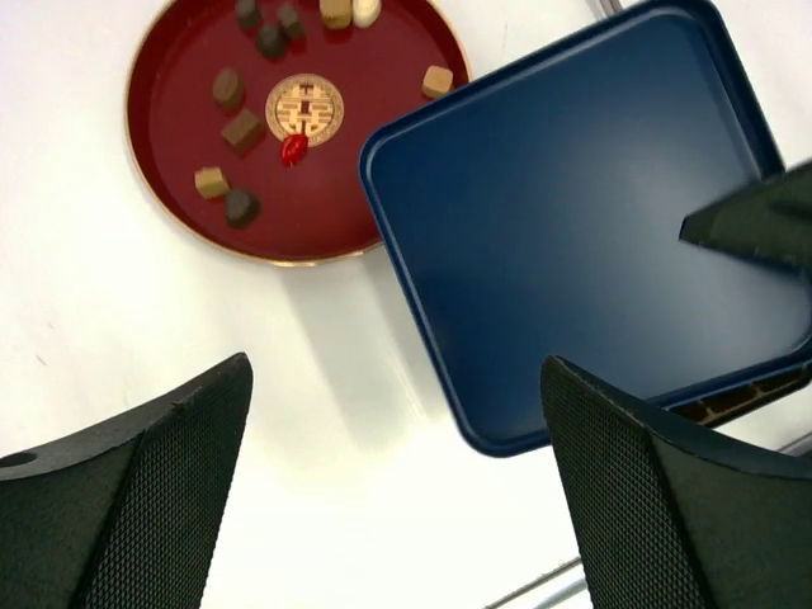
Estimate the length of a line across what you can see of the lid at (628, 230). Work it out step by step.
Actual span ≈ 19.0 cm
Edges: (415, 317), (783, 169)
Apparent span = sqrt((783 - 415)^2 + (317 - 169)^2) = 397 px
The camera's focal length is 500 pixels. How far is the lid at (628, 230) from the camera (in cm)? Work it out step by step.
Depth = focal length * actual span / apparent span = 500 * 19.0 / 397 = 23.9 cm
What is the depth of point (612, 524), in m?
0.103
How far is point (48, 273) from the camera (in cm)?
42.1
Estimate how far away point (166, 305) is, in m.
0.420
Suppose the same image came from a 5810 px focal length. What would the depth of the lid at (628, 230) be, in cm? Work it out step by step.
Depth = focal length * actual span / apparent span = 5810 * 19.0 / 397 = 278.1 cm
